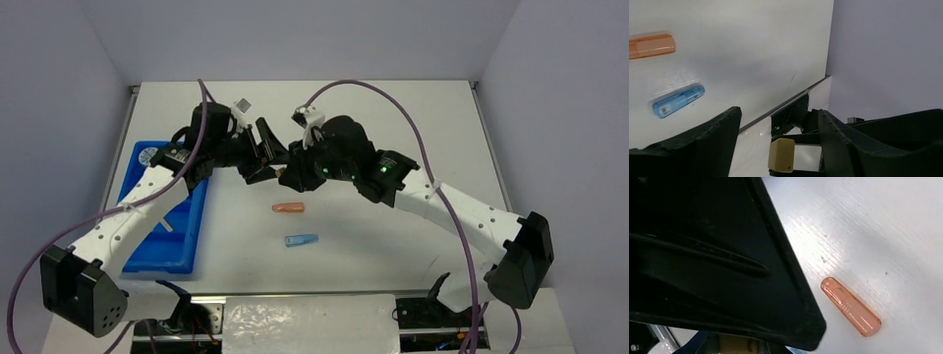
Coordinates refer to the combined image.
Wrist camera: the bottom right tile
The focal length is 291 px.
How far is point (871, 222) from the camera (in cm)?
35.5
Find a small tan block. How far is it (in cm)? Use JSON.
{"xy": [738, 345], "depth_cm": 13.5}
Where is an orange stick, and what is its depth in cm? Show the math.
Position in the image: (850, 308)
Edges: (823, 279), (876, 332)
Size in the image = √((876 - 823)² + (332 - 279)²) = 75 px
Physical size ≈ 8.7 cm
Distance = focal length × physical size / size in the image = 291 × 8.7 / 75 = 33.8 cm
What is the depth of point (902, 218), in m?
0.341
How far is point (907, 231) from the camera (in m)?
0.337
